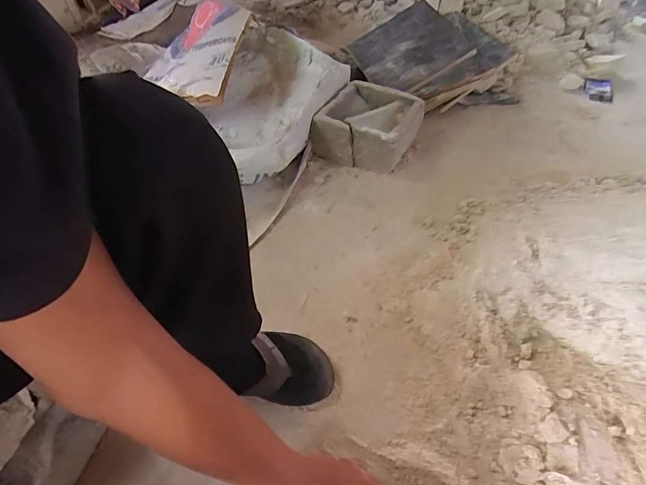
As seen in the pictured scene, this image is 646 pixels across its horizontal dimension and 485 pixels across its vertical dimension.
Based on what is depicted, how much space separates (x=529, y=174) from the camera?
3.010 ft

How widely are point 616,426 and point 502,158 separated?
0.63 m

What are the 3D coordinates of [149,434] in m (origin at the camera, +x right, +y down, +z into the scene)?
(-0.120, 0.133, 0.281)

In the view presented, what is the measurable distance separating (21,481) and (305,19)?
1198mm

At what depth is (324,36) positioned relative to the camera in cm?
114.3

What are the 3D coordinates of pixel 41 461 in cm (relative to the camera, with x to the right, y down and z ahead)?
(-33.4, 26.1, 48.7)

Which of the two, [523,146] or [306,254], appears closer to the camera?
[306,254]

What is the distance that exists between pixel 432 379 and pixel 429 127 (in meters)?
0.61

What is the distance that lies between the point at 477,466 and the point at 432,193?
499 mm

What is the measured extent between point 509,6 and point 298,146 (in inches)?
36.93

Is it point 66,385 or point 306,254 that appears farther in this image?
point 306,254

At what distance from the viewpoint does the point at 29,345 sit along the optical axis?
217mm

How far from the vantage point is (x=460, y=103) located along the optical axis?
3.456 ft

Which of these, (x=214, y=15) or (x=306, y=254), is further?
(x=214, y=15)

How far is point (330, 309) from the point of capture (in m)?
0.69

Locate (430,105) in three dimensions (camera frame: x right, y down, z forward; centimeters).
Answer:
(27.2, -34.3, 98.7)

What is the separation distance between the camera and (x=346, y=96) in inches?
36.18

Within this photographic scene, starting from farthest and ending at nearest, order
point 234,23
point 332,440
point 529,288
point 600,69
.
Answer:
point 600,69
point 234,23
point 529,288
point 332,440

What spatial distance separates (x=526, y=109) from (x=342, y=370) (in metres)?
0.84

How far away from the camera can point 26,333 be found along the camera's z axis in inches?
8.30

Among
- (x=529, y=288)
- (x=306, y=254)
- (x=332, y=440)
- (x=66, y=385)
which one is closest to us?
(x=66, y=385)

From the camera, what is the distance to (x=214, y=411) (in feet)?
0.96

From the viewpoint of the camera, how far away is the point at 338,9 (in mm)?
1270
